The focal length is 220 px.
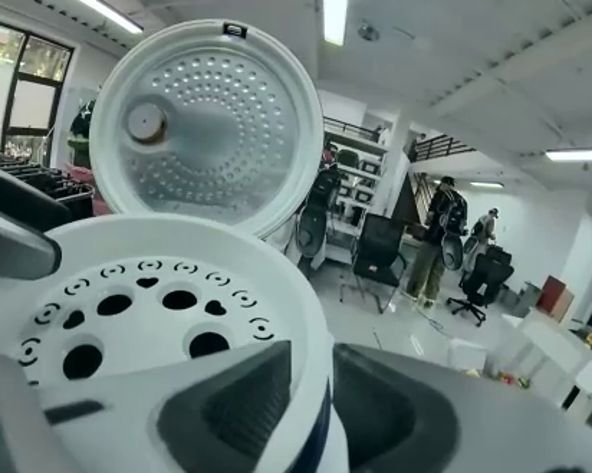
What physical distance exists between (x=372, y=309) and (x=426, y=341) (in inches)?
26.25

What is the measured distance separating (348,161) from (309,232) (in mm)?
1420

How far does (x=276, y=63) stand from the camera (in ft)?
0.676

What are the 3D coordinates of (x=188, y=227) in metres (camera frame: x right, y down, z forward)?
(-0.088, -0.007, 0.170)

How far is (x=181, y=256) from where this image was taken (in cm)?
17.5

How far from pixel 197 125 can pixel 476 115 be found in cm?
394.2

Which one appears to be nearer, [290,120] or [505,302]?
[290,120]

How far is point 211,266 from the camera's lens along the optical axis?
171 millimetres

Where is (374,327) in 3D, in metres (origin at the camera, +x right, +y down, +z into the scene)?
(0.770, 0.905, 1.975)

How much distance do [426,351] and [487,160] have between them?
177.45 inches

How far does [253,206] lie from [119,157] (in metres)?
0.169

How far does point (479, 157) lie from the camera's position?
381.0 cm

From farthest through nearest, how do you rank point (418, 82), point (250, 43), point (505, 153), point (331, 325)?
point (505, 153)
point (418, 82)
point (331, 325)
point (250, 43)

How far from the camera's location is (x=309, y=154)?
241 millimetres

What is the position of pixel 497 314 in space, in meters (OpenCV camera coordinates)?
(3.513, 1.369, 2.778)

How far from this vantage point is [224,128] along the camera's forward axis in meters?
0.225

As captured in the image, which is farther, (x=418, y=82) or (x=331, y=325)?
(x=418, y=82)

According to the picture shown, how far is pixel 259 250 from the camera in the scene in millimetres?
156

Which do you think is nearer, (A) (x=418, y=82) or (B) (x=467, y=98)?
(B) (x=467, y=98)

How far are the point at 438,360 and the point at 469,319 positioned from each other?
142.7cm

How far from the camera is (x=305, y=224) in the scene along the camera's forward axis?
207.8 cm

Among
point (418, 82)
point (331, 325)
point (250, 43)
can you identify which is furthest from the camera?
point (418, 82)

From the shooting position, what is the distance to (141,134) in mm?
199
